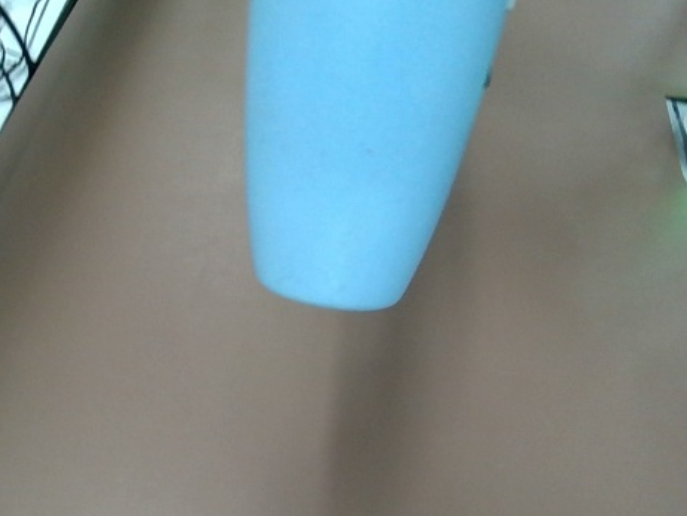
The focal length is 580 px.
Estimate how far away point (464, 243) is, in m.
0.720
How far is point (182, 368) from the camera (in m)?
0.599
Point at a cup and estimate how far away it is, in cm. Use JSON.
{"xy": [362, 133], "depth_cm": 15.0}
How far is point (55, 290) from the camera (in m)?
0.628
